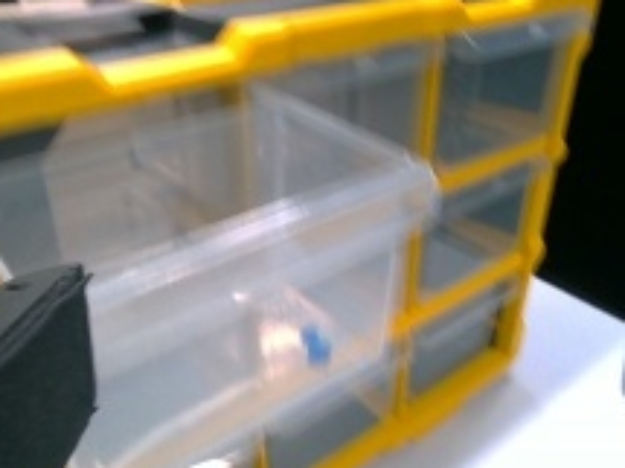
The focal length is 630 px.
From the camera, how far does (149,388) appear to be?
171 mm

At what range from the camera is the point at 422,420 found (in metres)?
0.463

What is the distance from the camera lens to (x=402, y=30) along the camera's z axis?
0.298 meters

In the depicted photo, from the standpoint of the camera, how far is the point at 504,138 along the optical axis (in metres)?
0.399

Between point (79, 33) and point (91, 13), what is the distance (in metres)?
0.022

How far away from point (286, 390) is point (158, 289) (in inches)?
3.18

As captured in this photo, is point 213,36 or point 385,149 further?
point 213,36

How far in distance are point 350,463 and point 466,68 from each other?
26.6 centimetres

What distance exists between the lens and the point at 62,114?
205mm

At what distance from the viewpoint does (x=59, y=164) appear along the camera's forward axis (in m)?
0.190

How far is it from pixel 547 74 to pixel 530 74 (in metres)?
0.019

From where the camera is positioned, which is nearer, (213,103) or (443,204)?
(213,103)

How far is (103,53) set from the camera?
254 mm

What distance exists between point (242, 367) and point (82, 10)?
0.194 meters

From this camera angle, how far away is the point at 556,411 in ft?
1.628

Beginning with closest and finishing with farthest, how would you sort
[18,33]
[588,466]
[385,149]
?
[385,149] < [18,33] < [588,466]

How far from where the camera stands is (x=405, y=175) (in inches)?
7.16

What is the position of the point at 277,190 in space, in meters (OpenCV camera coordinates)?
(-0.014, -0.017, 0.249)

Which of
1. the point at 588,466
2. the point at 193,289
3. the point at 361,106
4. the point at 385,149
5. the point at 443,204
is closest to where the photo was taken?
the point at 193,289

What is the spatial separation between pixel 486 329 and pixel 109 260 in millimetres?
376

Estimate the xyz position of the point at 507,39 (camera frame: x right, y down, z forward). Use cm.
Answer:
(10.2, -10.2, 33.7)

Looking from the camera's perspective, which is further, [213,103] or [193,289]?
[213,103]

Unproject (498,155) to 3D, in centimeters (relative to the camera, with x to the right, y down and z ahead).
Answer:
(11.6, -4.9, 40.2)
